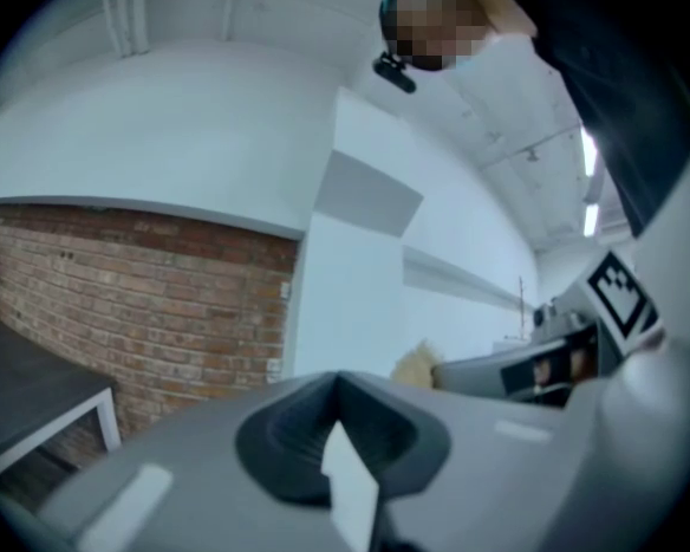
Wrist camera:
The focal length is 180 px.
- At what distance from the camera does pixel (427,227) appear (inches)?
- Around 36.5in.
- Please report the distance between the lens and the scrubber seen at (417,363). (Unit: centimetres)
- It's about 13.4cm away.
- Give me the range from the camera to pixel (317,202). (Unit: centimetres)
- The camera is 57.6cm from pixel (317,202).
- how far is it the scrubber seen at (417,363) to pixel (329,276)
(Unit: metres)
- About 0.459m, straight-line.
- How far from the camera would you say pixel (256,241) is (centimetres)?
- It's 65.8cm away.
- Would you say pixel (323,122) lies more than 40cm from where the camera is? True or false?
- true
